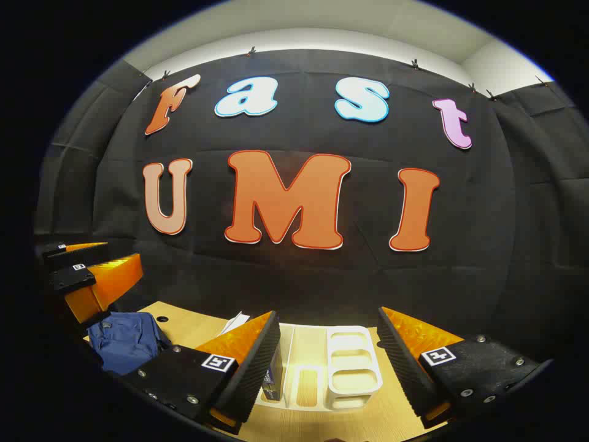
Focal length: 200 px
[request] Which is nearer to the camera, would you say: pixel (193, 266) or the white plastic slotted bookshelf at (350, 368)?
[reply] the white plastic slotted bookshelf at (350, 368)
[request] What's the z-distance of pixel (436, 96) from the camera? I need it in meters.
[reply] about 0.476 m
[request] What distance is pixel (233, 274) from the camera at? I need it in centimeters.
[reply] about 62.4 cm
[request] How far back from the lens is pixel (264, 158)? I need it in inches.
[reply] about 21.3 in
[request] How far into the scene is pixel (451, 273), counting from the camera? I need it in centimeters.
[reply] about 53.8 cm
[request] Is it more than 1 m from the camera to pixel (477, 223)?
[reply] no
